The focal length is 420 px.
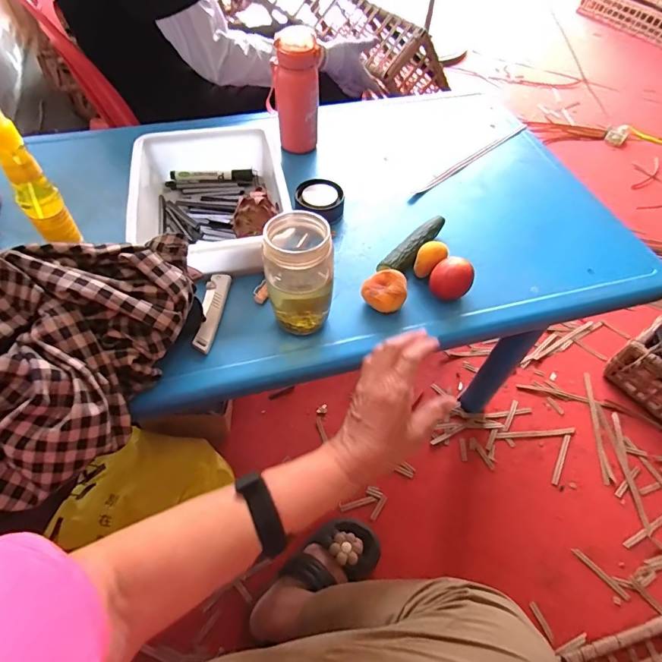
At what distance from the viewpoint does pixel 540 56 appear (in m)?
2.06

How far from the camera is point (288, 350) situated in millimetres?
518

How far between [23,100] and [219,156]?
4.543 ft

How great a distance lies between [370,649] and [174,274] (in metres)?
0.41

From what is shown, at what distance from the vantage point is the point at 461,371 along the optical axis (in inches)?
42.52

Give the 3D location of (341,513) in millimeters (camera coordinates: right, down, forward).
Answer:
(21, 375, 870)

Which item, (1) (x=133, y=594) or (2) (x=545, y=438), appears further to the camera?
(2) (x=545, y=438)

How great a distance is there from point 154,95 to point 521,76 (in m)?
1.83

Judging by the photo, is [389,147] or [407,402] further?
[389,147]

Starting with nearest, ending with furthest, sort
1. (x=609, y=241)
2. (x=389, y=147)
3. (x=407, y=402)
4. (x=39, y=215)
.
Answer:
(x=407, y=402)
(x=39, y=215)
(x=609, y=241)
(x=389, y=147)

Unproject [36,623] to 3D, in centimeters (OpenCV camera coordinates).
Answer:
(-15.0, 14.9, 21.6)

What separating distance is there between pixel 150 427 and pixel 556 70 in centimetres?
231.3

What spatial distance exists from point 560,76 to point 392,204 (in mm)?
1882

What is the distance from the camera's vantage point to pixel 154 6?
29.90 inches

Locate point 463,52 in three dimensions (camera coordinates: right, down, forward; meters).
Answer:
(0.646, -1.357, 2.068)

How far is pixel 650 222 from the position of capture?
143.5 centimetres

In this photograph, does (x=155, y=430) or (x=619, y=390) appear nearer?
(x=155, y=430)

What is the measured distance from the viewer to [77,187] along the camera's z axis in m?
0.67

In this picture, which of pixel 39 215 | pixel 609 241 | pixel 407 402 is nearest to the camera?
pixel 407 402

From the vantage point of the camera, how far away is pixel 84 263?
40.8cm

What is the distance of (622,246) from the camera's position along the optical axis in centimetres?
63.9

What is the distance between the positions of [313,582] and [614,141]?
190.8 centimetres

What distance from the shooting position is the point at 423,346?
418mm
